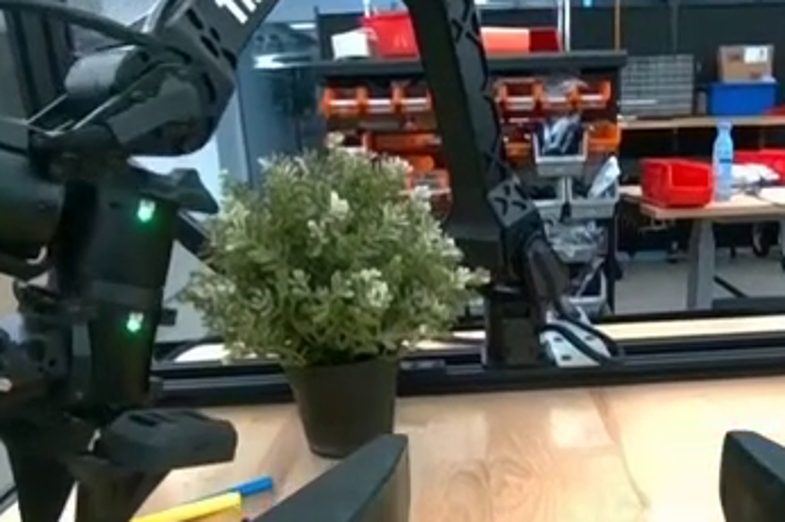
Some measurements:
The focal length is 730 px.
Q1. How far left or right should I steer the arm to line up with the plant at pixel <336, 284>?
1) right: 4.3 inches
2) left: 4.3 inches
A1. 2

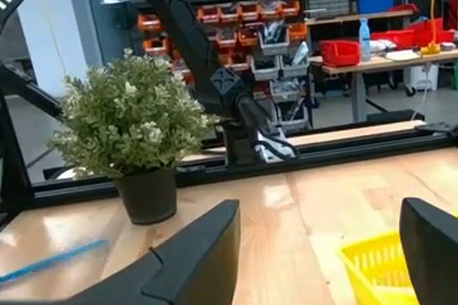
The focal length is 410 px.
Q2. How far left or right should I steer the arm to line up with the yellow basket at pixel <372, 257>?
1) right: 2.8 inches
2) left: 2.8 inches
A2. 1

